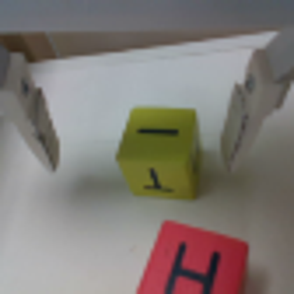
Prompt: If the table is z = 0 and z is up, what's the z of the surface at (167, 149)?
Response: 39 millimeters.

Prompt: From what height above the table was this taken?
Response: 172 millimeters.

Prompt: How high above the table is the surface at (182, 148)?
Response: 39 millimeters.

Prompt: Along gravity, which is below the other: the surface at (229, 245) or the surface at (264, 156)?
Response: The surface at (264, 156).

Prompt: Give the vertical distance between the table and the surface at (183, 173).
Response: 29 millimeters.

